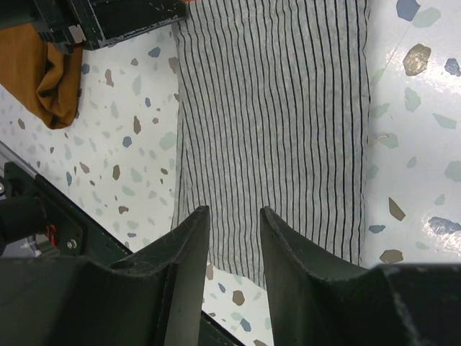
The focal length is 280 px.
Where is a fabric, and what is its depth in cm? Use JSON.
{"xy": [274, 93], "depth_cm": 22.9}
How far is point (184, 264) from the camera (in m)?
0.078
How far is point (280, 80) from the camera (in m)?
0.224
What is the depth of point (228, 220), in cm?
27.8
